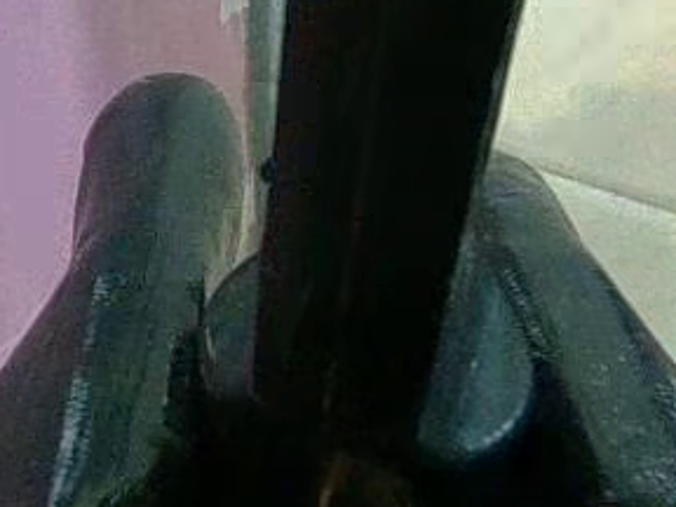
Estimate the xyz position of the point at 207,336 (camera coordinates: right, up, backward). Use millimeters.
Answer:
(-9, -6, -65)

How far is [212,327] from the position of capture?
0.07 metres

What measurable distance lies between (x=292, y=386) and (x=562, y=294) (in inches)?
0.86

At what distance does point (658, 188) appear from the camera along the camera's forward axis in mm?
520

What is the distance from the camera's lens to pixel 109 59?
0.35 m

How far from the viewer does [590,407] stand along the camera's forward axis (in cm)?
6.2

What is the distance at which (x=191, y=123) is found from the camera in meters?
0.09

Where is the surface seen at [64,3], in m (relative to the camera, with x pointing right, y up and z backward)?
(-0.093, 0.085, -0.312)

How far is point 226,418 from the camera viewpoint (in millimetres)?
64

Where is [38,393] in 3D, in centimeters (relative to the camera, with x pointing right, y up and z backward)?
(-1.9, -0.9, -6.0)

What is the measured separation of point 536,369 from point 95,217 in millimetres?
36

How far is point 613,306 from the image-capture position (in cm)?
7.0

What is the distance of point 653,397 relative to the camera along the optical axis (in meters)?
0.06

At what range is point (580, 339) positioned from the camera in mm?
66
